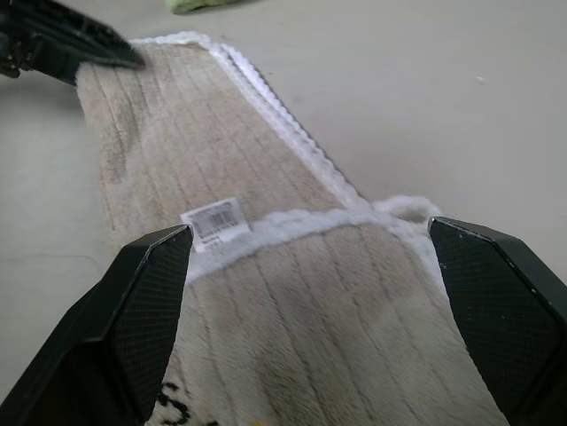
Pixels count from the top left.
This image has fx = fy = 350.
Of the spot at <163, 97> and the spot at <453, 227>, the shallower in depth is the spot at <453, 227>.
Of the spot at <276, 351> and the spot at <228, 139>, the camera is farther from the spot at <228, 139>.
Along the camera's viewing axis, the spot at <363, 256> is 13 centimetres out.
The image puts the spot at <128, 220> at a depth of 17 centimetres.
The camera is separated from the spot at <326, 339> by 11 centimetres.
